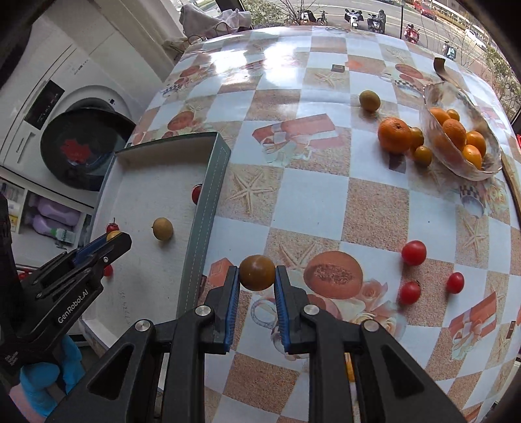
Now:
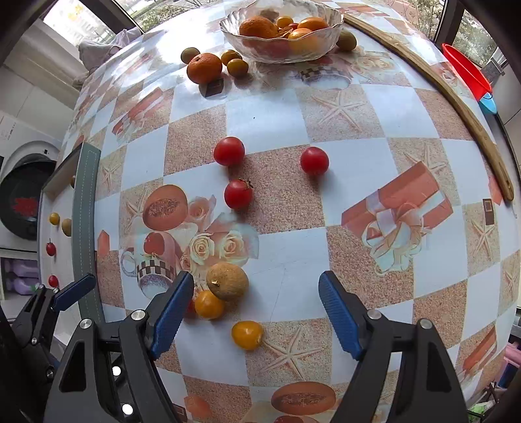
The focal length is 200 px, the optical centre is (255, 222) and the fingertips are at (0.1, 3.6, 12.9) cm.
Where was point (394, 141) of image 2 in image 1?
[489, 273]
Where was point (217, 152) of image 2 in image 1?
[407, 249]
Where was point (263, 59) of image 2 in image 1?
[440, 157]
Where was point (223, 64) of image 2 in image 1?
[411, 142]
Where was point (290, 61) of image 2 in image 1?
[458, 174]
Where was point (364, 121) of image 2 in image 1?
[482, 253]
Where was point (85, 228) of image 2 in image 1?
[201, 245]
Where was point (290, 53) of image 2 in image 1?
[461, 167]
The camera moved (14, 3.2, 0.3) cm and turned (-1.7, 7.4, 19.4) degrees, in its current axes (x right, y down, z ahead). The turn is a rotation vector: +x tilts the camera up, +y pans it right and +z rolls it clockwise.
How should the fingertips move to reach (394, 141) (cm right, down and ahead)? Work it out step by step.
Match in image 1: (489, 273)
Lens distortion: large, but it has little effect on this depth
Without the rotation = (489, 273) rotated by (1.7, -7.4, -19.4) degrees = (438, 195)
Parallax in y = 195 - 141 = 54 px
Pixels from centre = 195 - 222 = -27 px
Depth = (focal length × move down - pixels from centre × move ahead) / parallax = (200 × 3.2 - (-27) × 0.3) / 54 = (640 - (-8.1)) / 54 = 648.1 / 54 = 12.0 cm
Right of the camera ≈ 10.9 cm
Down from the camera ≈ -6.4 cm
From the fingertips = (right, down, depth) - fingertips = (10.9, -6.4, 12.0) - (0.1, 3.6, 12.9) = (10.8, -10.0, -0.9) cm
Between the fingers? no
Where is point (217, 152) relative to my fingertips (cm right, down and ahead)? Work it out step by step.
Match in image 1: (407, 249)
Lens distortion: too large to triangulate
Depth ≈ 14.0 cm
Right of the camera ≈ -2.8 cm
Down from the camera ≈ -5.2 cm
From the fingertips = (right, down, depth) - fingertips = (-2.8, -5.2, 14.0) - (0.1, 3.6, 12.9) = (-2.9, -8.8, 1.1) cm
Between the fingers? no
